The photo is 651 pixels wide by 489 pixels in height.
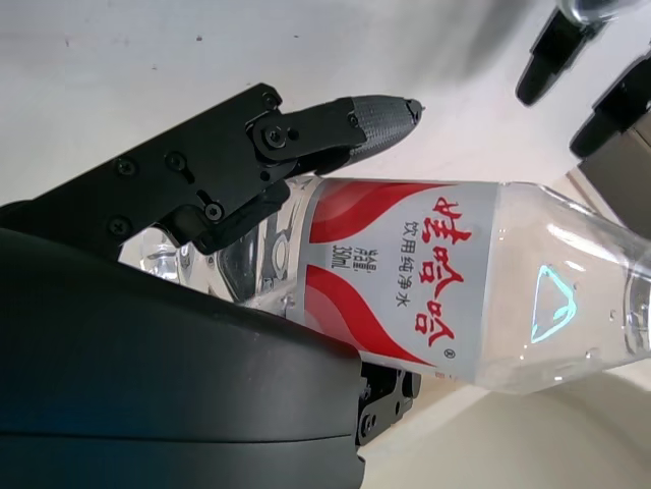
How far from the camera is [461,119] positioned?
32.4 cm

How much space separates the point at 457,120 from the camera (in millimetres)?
322

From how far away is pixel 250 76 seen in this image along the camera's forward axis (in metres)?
0.191

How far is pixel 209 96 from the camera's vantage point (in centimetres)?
18.9
